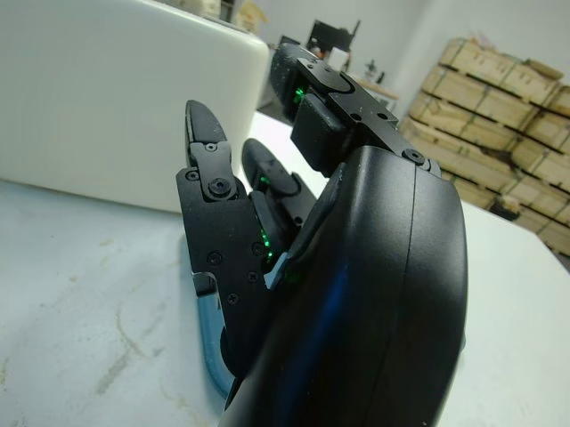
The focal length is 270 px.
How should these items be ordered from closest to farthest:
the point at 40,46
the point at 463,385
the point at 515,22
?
the point at 40,46, the point at 463,385, the point at 515,22

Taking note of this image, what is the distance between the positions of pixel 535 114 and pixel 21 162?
11.795 ft

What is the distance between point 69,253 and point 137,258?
4.4 centimetres

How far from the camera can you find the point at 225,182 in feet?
0.284

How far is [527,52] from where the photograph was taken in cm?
246.7

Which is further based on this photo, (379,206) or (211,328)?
(211,328)

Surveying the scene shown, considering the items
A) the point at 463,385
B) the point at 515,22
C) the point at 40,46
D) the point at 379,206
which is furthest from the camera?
the point at 515,22

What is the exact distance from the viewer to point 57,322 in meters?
0.152

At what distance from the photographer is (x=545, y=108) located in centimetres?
243.4

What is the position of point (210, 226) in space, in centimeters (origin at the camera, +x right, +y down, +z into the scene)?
(-1.9, 0.5, 7.8)

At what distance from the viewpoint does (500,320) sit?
31.3 cm

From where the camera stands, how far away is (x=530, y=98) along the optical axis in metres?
2.454

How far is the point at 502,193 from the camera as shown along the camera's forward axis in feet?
8.606

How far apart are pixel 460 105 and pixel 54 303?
335.0cm

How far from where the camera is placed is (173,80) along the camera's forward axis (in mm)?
188

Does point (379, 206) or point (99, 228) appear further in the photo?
point (99, 228)

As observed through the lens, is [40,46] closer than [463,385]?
Yes

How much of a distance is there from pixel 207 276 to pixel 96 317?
0.442 ft

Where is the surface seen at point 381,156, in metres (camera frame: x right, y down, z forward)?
(0.028, -0.015, 0.072)

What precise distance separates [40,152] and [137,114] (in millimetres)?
83

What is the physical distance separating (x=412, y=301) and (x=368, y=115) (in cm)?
6.4

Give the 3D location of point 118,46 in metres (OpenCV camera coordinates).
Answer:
(-0.103, -0.106, 0.172)

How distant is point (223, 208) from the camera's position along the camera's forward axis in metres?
0.081
